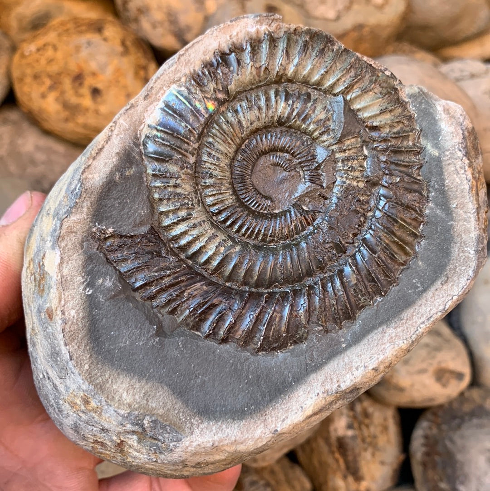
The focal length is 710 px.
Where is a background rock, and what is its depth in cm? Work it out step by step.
Position in the image: (79, 74)
Edge pixels: (17, 98), (149, 50)
Size in the image = √((149 - 17)² + (98 - 50)²) = 140 px
True size ≈ 5.0 cm
Depth = focal length × true size / size in the image = 710 × 5.0 / 140 = 25.4 cm
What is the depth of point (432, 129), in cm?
19.4
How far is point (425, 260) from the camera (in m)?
0.192
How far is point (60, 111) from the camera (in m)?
0.254
